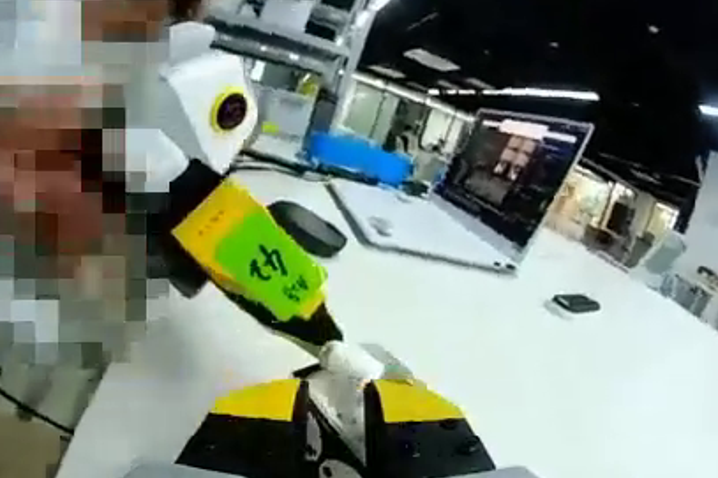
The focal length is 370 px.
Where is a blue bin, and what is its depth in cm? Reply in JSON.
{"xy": [334, 150], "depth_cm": 100.6}
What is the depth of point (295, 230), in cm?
36.5
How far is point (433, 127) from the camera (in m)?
5.731
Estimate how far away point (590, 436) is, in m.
0.177
